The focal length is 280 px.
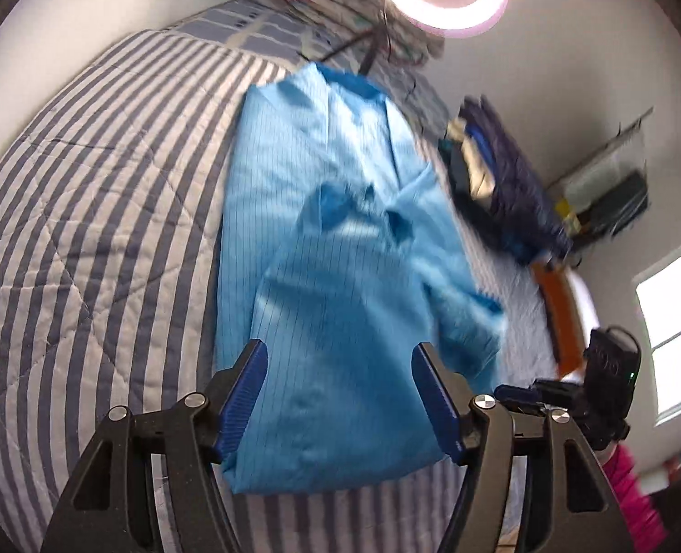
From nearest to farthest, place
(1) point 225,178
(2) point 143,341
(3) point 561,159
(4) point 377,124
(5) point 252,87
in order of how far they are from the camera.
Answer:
(2) point 143,341 → (1) point 225,178 → (5) point 252,87 → (4) point 377,124 → (3) point 561,159

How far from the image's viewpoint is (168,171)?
0.19 m

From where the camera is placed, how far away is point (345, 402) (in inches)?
6.19

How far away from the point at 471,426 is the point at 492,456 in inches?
0.56

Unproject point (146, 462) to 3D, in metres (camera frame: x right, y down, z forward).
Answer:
(-0.054, 0.053, 0.052)

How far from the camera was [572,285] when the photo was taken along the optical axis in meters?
1.43

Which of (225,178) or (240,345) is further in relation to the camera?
(225,178)

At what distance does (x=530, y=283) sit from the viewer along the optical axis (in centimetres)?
57.7

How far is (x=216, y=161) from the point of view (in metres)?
0.22

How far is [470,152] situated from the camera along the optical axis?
1.572ft

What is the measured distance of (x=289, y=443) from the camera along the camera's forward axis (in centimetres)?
13.9

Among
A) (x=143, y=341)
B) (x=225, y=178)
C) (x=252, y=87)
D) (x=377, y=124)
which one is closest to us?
(x=143, y=341)

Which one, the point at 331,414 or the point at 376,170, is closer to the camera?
the point at 331,414

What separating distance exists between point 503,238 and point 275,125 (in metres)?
0.43

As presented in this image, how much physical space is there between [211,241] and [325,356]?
116mm

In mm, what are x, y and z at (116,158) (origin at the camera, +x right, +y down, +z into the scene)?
(-184, -98, 161)

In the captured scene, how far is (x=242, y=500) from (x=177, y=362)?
0.315ft

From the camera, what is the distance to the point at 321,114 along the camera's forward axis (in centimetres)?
33.0

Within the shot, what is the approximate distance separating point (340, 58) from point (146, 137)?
0.63 m

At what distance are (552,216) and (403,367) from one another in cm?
48.5

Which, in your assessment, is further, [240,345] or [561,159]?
[561,159]

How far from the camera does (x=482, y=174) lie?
448 mm

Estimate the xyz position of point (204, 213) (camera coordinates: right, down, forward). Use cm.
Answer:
(-10.5, -4.8, 19.5)
